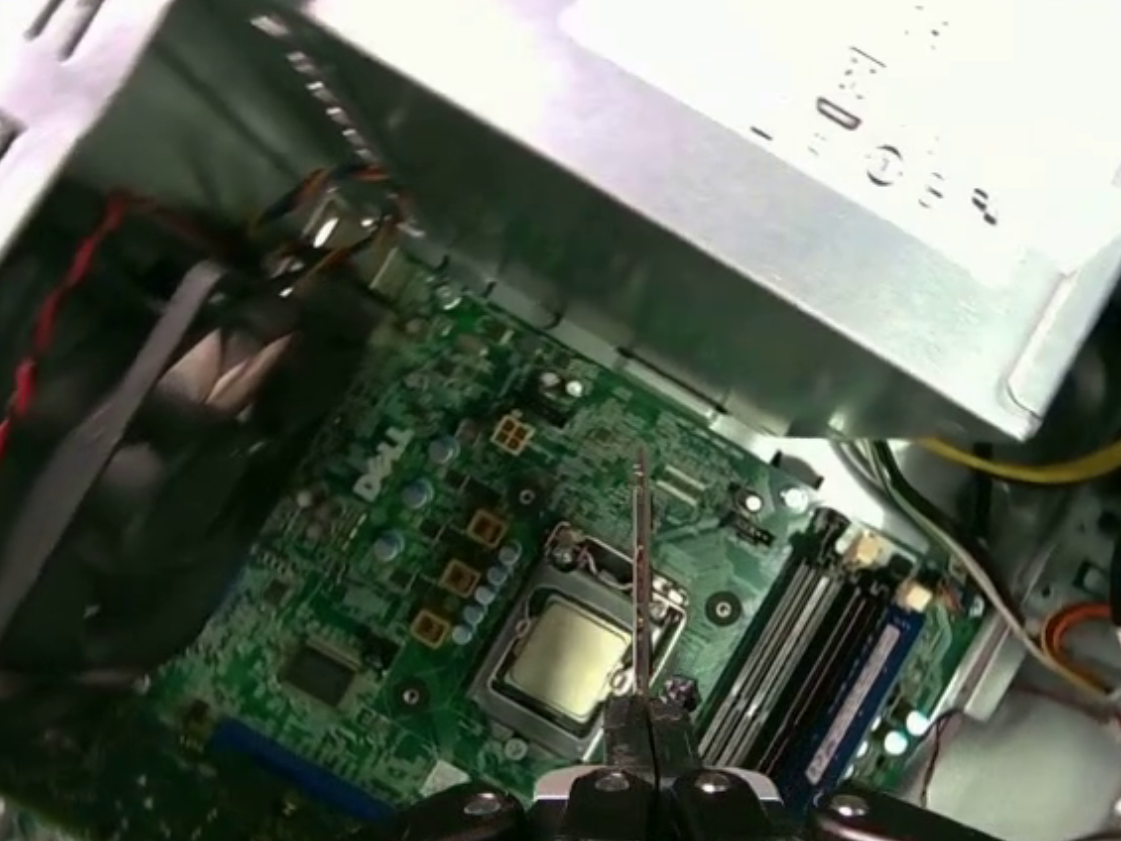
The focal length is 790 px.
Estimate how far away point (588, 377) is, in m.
0.26
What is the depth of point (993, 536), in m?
0.28
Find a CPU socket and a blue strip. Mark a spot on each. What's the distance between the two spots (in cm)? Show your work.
CPU socket: pixel (558, 659), depth ≈ 25.4 cm
Blue strip: pixel (233, 736), depth ≈ 24.7 cm
Gap across the image ≈ 10.5 cm
Depth gap = 25.4 − 24.7 = 0.7 cm
Total distance = √(gap across the image² + depth gap²) = √(10.5² + 0.7²) = 10.5 cm
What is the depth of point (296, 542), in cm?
25.7
